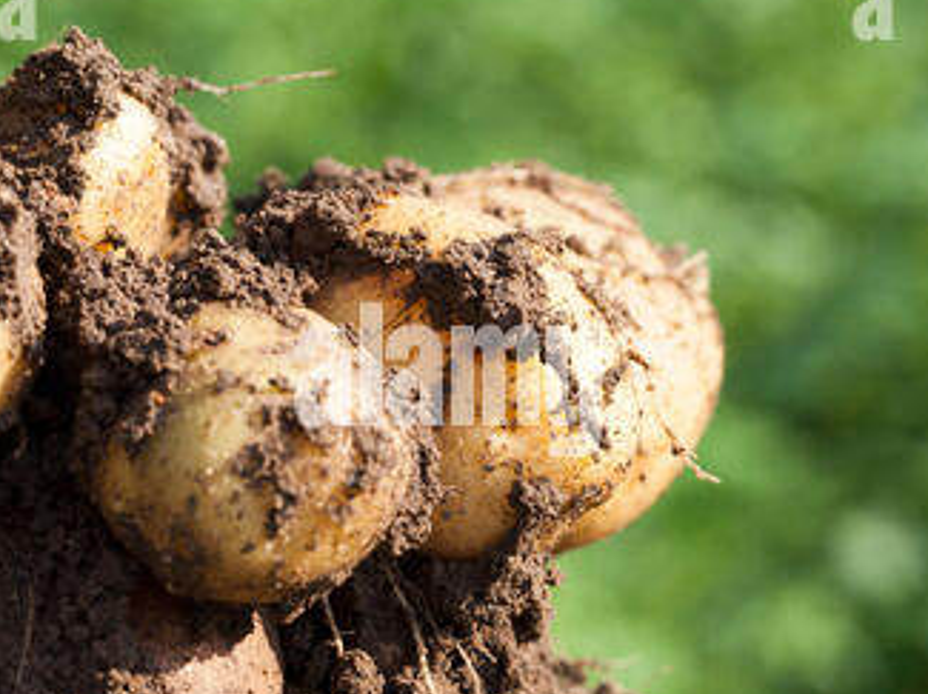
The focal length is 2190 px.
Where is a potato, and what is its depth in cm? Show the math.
Pixel: (646, 324)
Endpoints: (543, 167), (683, 469)
Apparent size = sqrt((683 - 543)^2 + (469 - 167)^2) = 333 px
True size ≈ 6.2 cm
Depth = focal length * true size / apparent size = 2190 * 6.2 / 333 = 40.8 cm
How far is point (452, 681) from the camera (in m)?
0.365
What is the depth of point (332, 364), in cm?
33.1
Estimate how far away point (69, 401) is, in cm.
34.2
